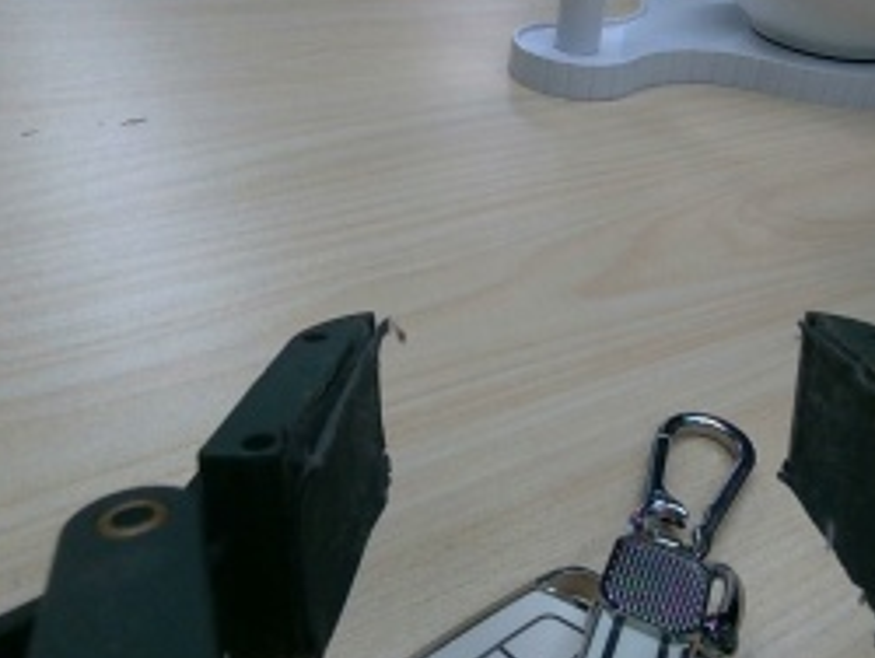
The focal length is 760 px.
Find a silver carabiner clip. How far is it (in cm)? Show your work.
Position in the image: (659, 519)
Opposite edges: (652, 459), (733, 500)
Apparent size = sqrt((733 - 652)**2 + (500 - 459)**2) = 91 px
Actual size ~ 1.8 cm
Distance = focal length * actual size / apparent size = 760 * 1.8 / 91 = 15.0 cm
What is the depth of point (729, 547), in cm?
14.4
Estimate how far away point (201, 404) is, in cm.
15.9
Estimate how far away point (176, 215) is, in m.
0.214
